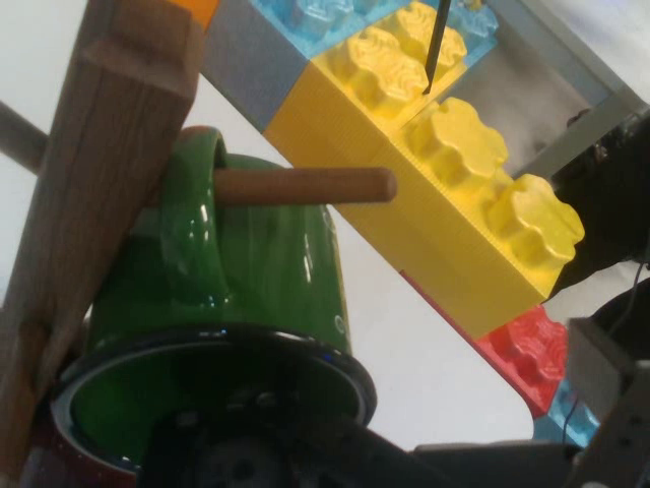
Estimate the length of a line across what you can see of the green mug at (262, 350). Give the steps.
True size ≈ 8.7 cm
Endpoints: (111, 271), (374, 409)
Size in the image = √((374 - 111)² + (409 - 271)²) = 297 px
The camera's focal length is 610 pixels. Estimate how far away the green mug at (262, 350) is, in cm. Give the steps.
Distance = focal length · true size / size in the image = 610 · 8.7 / 297 = 17.9 cm
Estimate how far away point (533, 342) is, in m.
0.953
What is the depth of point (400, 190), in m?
0.862
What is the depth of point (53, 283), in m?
0.171
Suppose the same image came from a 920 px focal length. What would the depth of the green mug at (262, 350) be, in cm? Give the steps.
Distance = focal length · true size / size in the image = 920 · 8.7 / 297 = 26.9 cm
